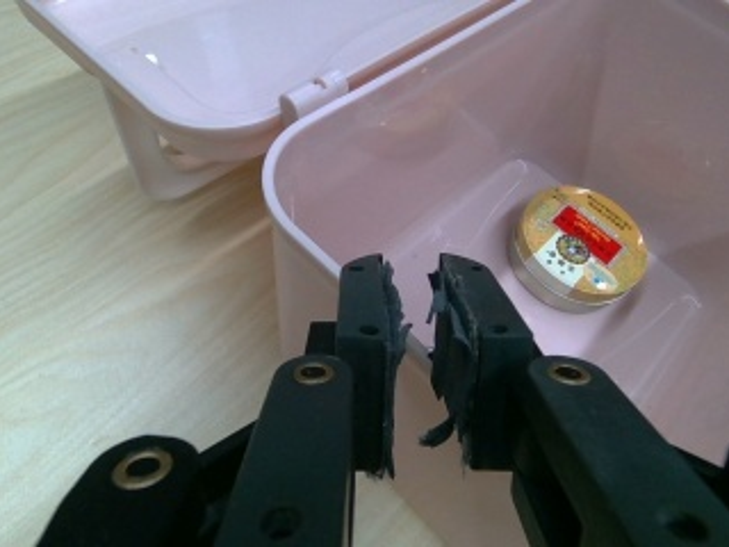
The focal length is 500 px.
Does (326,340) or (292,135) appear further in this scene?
(292,135)

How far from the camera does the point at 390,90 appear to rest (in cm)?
15.5

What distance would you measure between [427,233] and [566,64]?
11.0cm

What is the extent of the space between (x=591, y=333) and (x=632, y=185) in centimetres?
8.9

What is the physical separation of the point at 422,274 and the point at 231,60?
5.39 inches

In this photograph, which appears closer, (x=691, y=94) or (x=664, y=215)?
(x=691, y=94)

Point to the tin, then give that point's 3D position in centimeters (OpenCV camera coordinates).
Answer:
(579,245), at (11.3, -1.5, 25.8)

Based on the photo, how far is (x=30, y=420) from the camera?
0.206 metres

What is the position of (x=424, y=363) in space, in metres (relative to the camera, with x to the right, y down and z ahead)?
(0.012, 0.018, 0.097)

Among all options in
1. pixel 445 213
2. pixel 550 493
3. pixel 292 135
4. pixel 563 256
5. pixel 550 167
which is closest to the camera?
pixel 550 493

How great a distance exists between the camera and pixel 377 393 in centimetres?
7.8

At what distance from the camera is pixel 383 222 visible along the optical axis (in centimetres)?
23.6

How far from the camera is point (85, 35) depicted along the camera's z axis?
0.174 m

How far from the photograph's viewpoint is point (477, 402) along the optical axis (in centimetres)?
7.9

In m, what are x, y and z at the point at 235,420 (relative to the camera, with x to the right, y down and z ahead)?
(-0.057, 0.065, 0.218)

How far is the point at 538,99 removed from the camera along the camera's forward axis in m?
0.261

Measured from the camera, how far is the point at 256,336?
9.36 inches

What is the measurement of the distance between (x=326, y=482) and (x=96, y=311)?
218 millimetres
